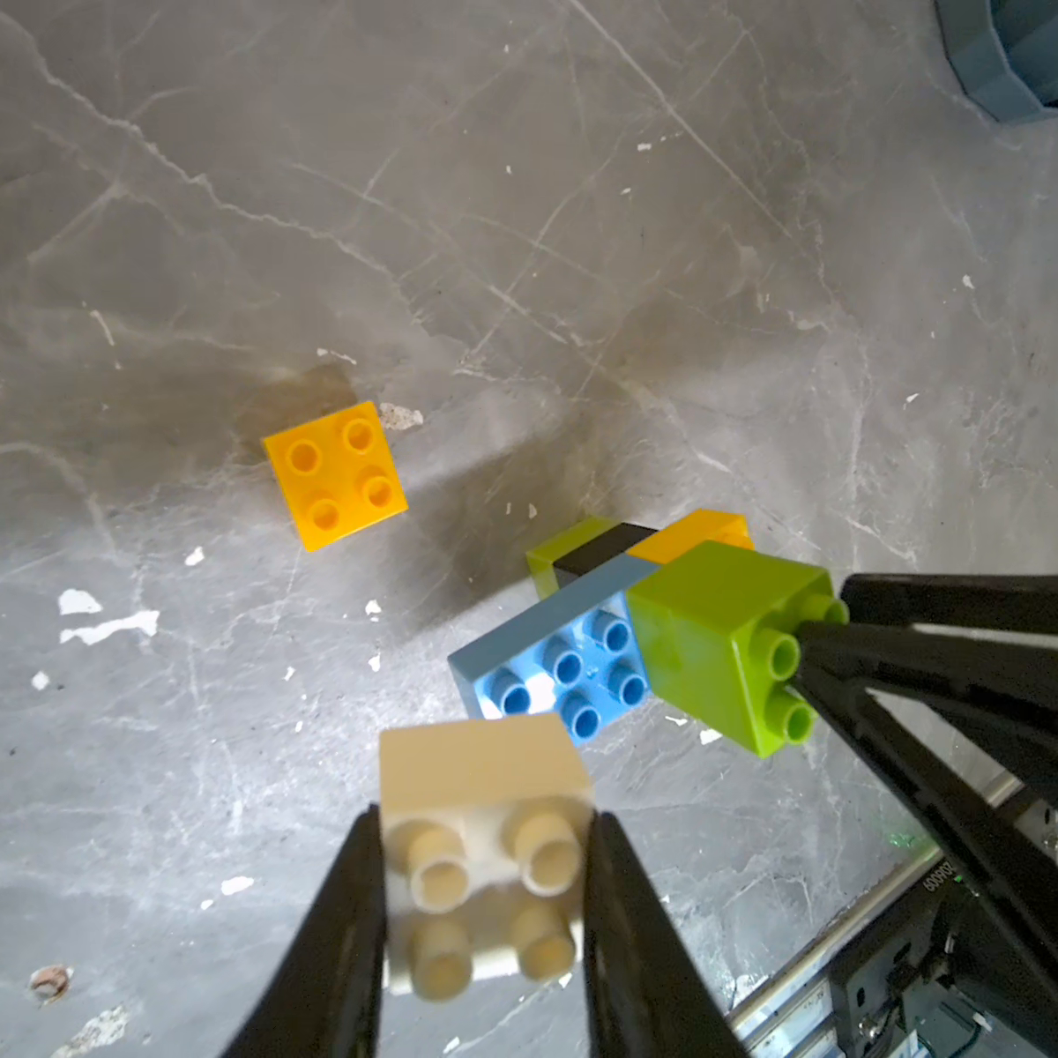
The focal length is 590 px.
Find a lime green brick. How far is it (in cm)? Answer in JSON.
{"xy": [718, 607], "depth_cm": 13.5}
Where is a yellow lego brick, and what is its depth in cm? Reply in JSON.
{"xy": [331, 457], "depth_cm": 16.2}
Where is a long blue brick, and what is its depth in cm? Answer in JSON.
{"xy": [566, 637], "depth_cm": 15.7}
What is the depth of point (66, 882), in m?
0.165
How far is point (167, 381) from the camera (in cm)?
16.2
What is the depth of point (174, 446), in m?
0.165
